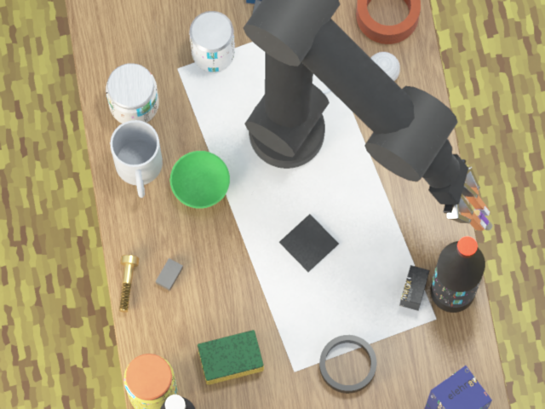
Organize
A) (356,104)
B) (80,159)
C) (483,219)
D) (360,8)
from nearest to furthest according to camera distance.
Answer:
(356,104) < (483,219) < (360,8) < (80,159)

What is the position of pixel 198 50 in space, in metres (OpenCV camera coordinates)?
(-0.124, -0.258, 3.739)

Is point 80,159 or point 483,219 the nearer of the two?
point 483,219

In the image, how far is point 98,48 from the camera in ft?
12.61

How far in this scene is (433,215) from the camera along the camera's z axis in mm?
3762

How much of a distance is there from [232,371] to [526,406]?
1.07 m

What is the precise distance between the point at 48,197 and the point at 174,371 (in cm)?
105.3

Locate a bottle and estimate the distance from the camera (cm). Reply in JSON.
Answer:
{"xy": [457, 275], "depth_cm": 351.6}

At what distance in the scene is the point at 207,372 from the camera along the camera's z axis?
3.65 meters

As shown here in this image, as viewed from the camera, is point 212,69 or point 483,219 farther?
point 212,69

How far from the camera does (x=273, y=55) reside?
3.27 metres

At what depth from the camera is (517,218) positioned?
4641 mm

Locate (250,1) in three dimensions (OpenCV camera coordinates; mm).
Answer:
(-38, -352, 3854)

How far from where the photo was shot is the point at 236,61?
3835 millimetres

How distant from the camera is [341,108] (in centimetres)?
381.1

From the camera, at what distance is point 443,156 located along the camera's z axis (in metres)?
3.37

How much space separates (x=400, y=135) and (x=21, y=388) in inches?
59.20

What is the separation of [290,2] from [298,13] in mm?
20

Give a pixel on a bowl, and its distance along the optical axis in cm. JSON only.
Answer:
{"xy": [199, 179], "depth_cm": 377.4}
